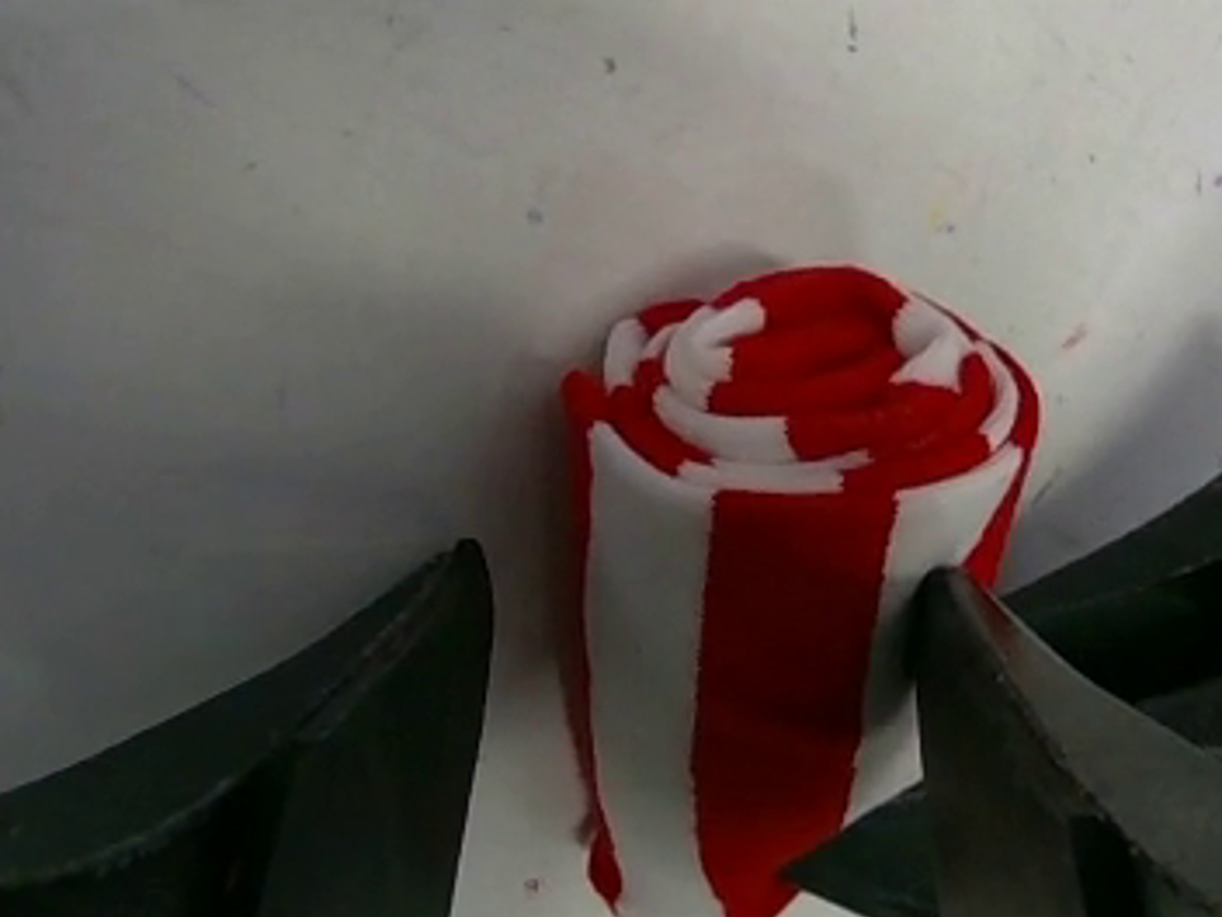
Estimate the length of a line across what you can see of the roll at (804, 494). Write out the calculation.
Physical span ~ 7.1 cm
Edges: (797, 269), (816, 845)
Apparent span = sqrt((816 - 797)**2 + (845 - 269)**2) = 576 px
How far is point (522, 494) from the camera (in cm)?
15.4
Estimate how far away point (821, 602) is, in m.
0.140
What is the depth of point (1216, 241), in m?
0.240
